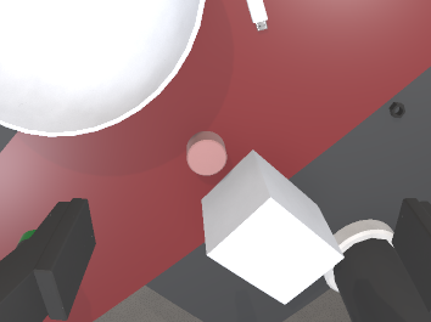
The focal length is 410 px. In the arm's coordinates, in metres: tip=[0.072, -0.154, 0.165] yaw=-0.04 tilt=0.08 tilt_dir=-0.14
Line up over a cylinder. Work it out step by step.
Cylinder: at (206, 153)
Going straight down, the gripper lands at: (206, 61)
Error right in the picture ≈ -0.002 m
Error up in the picture ≈ -0.070 m
Picture right, in the arm's axes = (cos(yaw), sin(yaw)) = (cos(-0.04), sin(-0.04)) = (0.999, -0.040)
Picture up, in the arm's axes = (-sin(yaw), cos(yaw)) = (0.040, 0.999)
Move = error right × picture right + error up × picture up = -0.002 × (0.999, -0.040) + (-0.070) × (0.040, 0.999) = (-0.005, -0.070) m
Goal = tip + move = (0.072, -0.154) + (-0.005, -0.070) = (0.067, -0.224) m
Distance to move = √((-0.005)² + (-0.070)²) = 0.070 m
Already lined up (within 0.02 m)? 0.070 ≥ 0.02, so no
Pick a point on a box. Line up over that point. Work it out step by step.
Box: at (267, 230)
Going straight down, the gripper lands at: (206, 61)
Error right in the picture ≈ 0.039 m
Error up in the picture ≈ -0.105 m
Picture right, in the arm's axes = (cos(yaw), sin(yaw)) = (cos(-0.04), sin(-0.04)) = (0.999, -0.040)
Picture up, in the arm's axes = (-sin(yaw), cos(yaw)) = (0.040, 0.999)
Move = error right × picture right + error up × picture up = 0.039 × (0.999, -0.040) + (-0.105) × (0.040, 0.999) = (0.035, -0.106) m
Goal = tip + move = (0.072, -0.154) + (0.035, -0.106) = (0.107, -0.260) m
Distance to move = √(0.035² + (-0.106)²) = 0.112 m
Already lined up (within 0.02 m)? 0.112 ≥ 0.02, so no
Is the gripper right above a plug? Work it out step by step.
Plug: at (257, 10)
Going straight down, the gripper lands at: (206, 61)
Error right in the picture ≈ 0.038 m
Error up in the picture ≈ 0.043 m
Picture right, in the arm's axes = (cos(yaw), sin(yaw)) = (cos(-0.04), sin(-0.04)) = (0.999, -0.040)
Picture up, in the arm's axes = (-sin(yaw), cos(yaw)) = (0.040, 0.999)
Move = error right × picture right + error up × picture up = 0.038 × (0.999, -0.040) + 0.043 × (0.040, 0.999) = (0.040, 0.041) m
Goal = tip + move = (0.072, -0.154) + (0.040, 0.041) = (0.112, -0.113) m
Distance to move = √(0.040² + 0.041²) = 0.057 m
Lined up (within 0.02 m)? 0.057 ≥ 0.02, so no
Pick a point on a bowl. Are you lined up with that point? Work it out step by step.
Bowl: at (61, 34)
Going straight down, the gripper lands at: (206, 61)
Error right in the picture ≈ -0.113 m
Error up in the picture ≈ 0.029 m
Picture right, in the arm's axes = (cos(yaw), sin(yaw)) = (cos(-0.04), sin(-0.04)) = (0.999, -0.040)
Picture up, in the arm's axes = (-sin(yaw), cos(yaw)) = (0.040, 0.999)
Move = error right × picture right + error up × picture up = -0.113 × (0.999, -0.040) + 0.029 × (0.040, 0.999) = (-0.112, 0.033) m
Goal = tip + move = (0.072, -0.154) + (-0.112, 0.033) = (-0.040, -0.121) m
Distance to move = √((-0.112)² + 0.033²) = 0.117 m
Lined up (within 0.02 m)? 0.117 ≥ 0.02, so no
